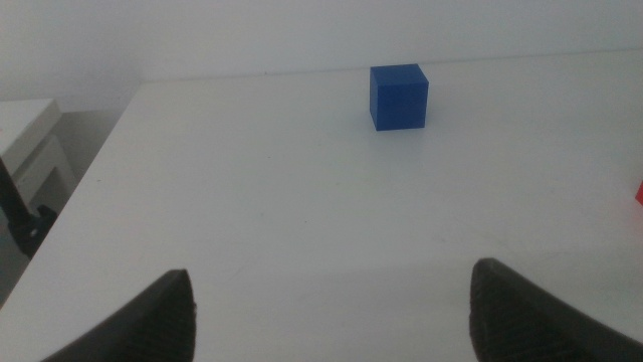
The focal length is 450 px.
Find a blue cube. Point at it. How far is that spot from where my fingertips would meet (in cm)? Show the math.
Where the fingertips would meet: at (336, 299), depth: about 11.9 cm
Blue cube: at (399, 98), depth: about 44.4 cm
Forward = object depth - fingertip depth = 44.4 - 11.9 = 32.5 cm
Right of the fingertips: about 7.3 cm
Down from the fingertips: about -11.2 cm
Total distance = sqrt(forward^2 + right^2 + down^2) = sqrt(32.5^2 + 7.3^2 + (-11.2)^2) = 35.1 cm
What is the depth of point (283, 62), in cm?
60.3
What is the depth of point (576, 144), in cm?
43.2
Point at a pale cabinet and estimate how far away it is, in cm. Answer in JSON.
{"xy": [24, 141], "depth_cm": 52.0}
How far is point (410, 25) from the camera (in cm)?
58.7
